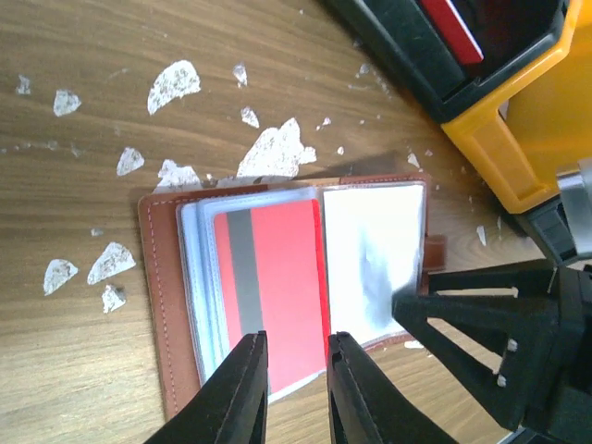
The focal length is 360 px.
Give the straight-line distance between the red credit card at (268, 245) and the tool tip. [centimeters] Answer in JSON. Answer: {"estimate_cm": 6.9}
